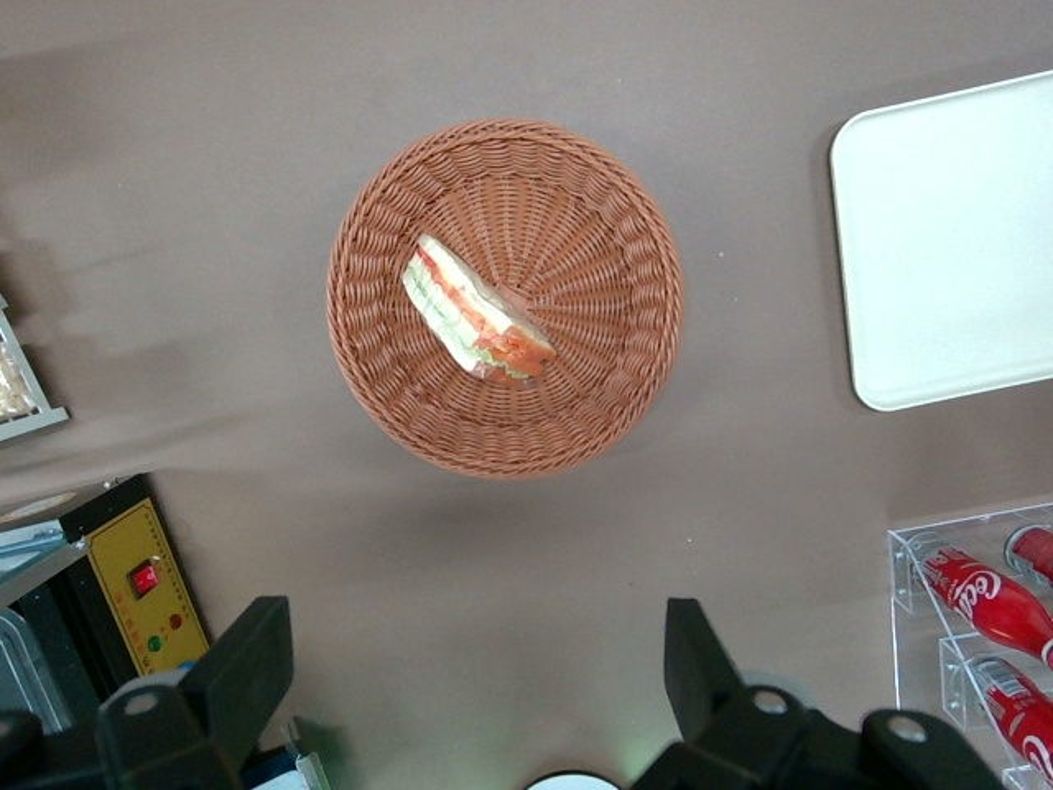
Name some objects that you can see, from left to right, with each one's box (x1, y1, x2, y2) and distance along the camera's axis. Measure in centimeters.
1. black and yellow machine: [0, 474, 209, 731]; 50.9 cm
2. brown wicker basket: [327, 120, 683, 479]; 55.1 cm
3. wrapped sandwich: [401, 235, 556, 387]; 45.9 cm
4. white tray: [831, 72, 1053, 410]; 55.8 cm
5. red soda bottle: [908, 532, 1053, 667]; 52.6 cm

